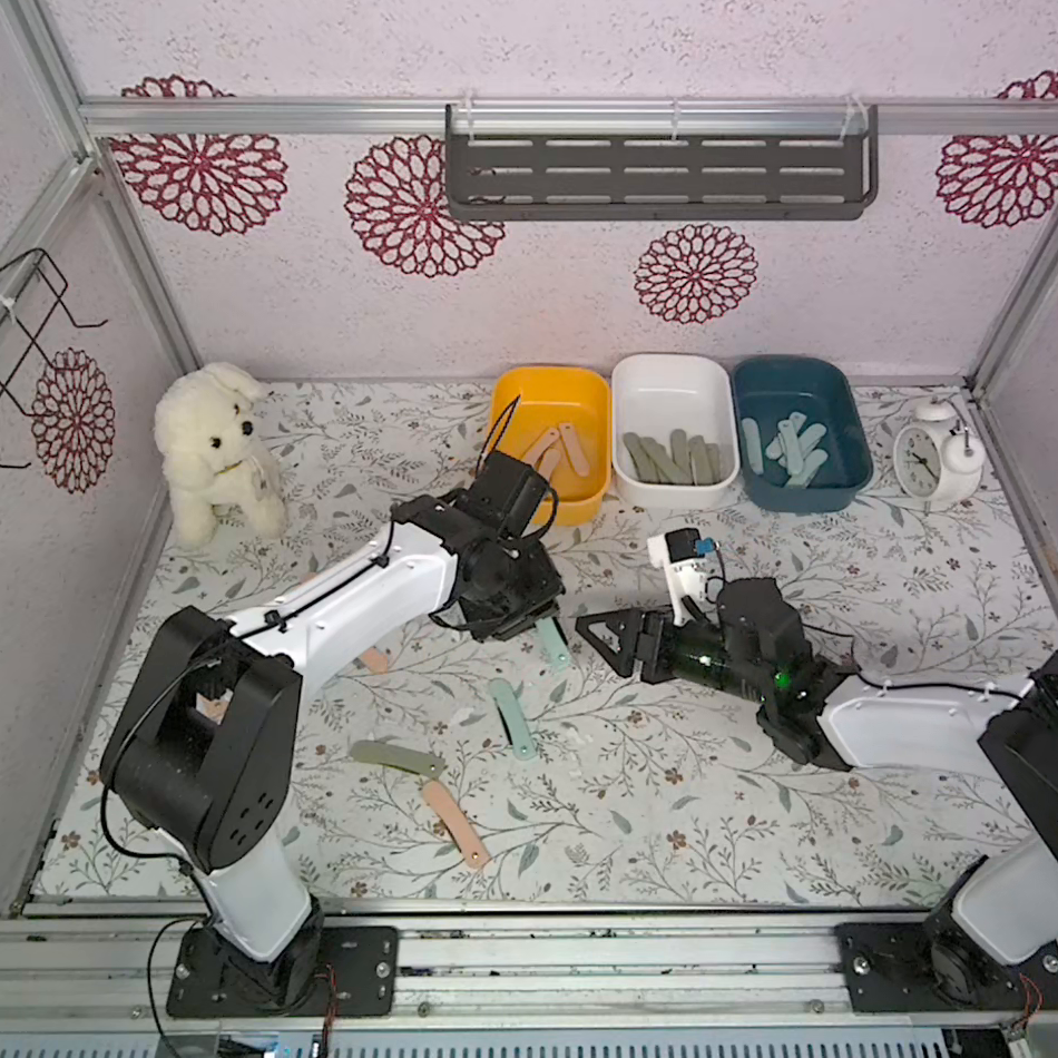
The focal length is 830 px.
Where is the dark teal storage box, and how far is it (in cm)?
(768, 390), 119.0 cm
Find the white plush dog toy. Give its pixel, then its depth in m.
(217, 471), 0.965 m
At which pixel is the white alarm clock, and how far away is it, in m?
(938, 460), 1.017 m
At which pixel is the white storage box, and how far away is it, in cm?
(667, 424), 117.1 cm
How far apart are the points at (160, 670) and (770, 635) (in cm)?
45.1
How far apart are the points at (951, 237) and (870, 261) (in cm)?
10.5
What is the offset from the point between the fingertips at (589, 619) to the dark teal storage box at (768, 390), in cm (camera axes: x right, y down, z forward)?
27.2, -26.6, 33.4
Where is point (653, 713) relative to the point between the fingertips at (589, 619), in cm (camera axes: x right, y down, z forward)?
7.3, 11.6, 6.2
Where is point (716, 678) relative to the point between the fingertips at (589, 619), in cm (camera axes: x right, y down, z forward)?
11.2, 3.6, -9.5
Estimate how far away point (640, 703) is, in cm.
92.7
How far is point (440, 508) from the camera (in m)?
0.675
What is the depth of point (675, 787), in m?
0.866
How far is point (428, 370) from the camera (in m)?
1.269
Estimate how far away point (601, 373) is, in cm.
116.0
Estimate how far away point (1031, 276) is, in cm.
111.4
